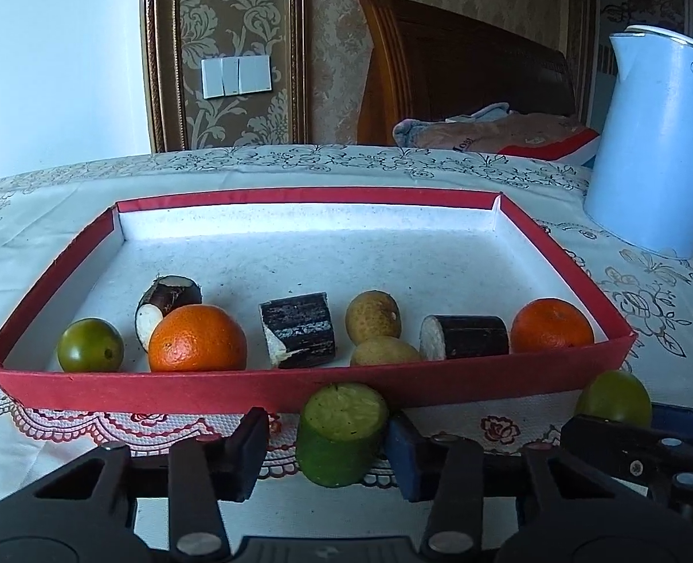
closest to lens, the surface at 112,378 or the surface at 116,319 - the surface at 112,378
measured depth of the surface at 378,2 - 1053 mm
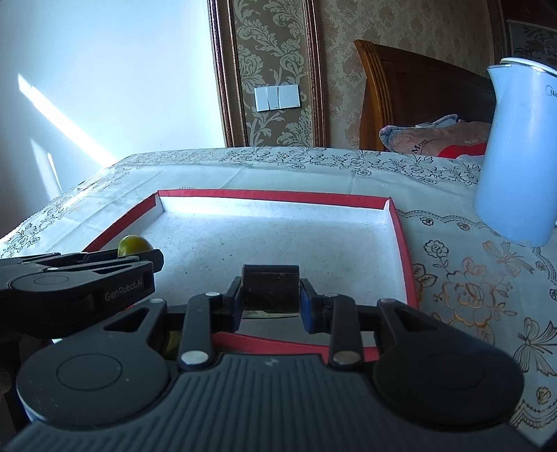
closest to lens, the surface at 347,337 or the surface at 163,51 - the surface at 347,337
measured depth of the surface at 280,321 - 189 mm
